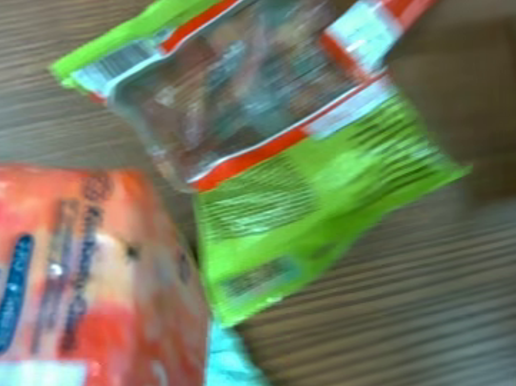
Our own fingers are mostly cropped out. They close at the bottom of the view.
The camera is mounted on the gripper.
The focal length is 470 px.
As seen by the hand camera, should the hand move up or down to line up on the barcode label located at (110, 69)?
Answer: I'd say up.
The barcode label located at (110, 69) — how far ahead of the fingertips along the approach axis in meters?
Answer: Approximately 0.148 m.
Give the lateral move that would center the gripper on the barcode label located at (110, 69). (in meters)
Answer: Probably 0.083 m to the left.
